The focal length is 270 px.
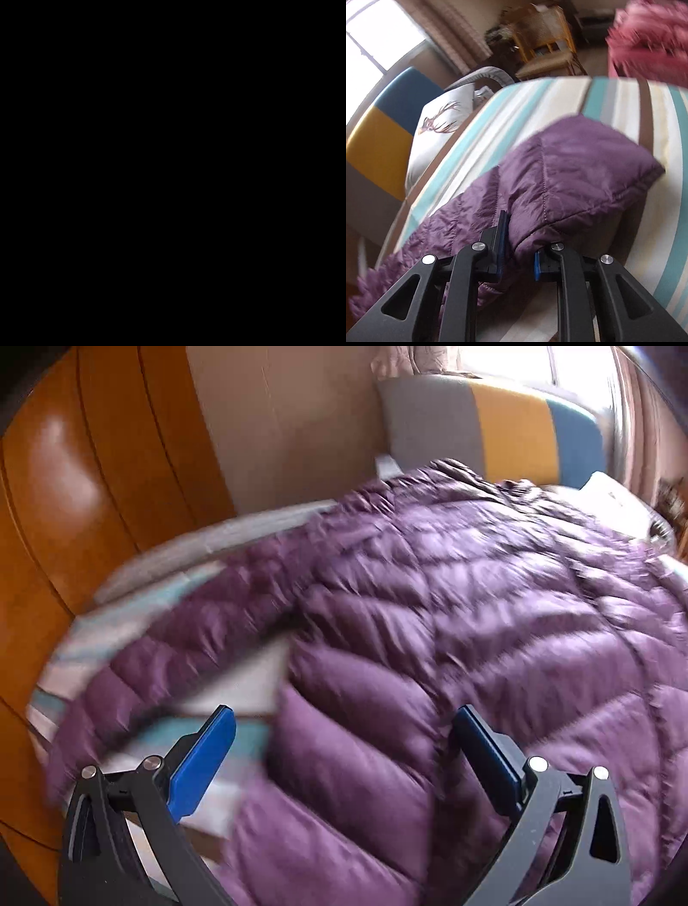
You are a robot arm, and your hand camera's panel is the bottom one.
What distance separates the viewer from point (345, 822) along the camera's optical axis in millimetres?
83

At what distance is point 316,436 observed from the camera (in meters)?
1.07

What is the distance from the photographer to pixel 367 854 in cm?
7.3

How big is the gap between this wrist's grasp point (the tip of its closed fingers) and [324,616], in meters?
0.06

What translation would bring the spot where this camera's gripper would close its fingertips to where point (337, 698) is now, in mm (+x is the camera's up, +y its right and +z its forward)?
(4, -3, -5)

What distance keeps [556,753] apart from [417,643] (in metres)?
0.09

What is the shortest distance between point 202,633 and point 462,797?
20.5 centimetres

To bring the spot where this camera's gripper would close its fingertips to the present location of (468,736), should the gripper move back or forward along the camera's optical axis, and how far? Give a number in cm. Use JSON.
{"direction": "back", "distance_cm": 4.2}

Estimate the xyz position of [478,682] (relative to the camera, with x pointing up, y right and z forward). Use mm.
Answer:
(-23, 62, 111)

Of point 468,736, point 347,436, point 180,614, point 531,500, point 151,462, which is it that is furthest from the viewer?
point 347,436

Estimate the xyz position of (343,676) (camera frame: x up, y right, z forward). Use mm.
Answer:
(-22, 0, 132)

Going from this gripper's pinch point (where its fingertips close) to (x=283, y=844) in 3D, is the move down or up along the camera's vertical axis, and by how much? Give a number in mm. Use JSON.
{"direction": "down", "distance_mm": 43}

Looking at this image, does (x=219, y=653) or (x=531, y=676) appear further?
(x=219, y=653)

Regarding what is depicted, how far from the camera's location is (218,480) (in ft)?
4.02

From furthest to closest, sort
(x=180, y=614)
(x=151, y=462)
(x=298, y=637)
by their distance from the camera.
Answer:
(x=151, y=462)
(x=180, y=614)
(x=298, y=637)

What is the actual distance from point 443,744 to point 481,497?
28.8 centimetres

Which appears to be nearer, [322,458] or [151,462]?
[151,462]

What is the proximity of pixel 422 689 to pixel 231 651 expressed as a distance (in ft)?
0.44

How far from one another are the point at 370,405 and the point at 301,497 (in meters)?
0.64

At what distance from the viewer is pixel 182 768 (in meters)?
0.06

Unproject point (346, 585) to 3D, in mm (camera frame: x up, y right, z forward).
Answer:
(32, 2, 178)

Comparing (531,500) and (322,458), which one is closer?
(531,500)

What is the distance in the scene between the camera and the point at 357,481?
3.959 ft

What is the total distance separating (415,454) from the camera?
0.82 meters

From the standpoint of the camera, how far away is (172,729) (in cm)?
16.1

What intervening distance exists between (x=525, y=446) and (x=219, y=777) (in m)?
1.28

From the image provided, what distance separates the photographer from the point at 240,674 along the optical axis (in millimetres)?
182
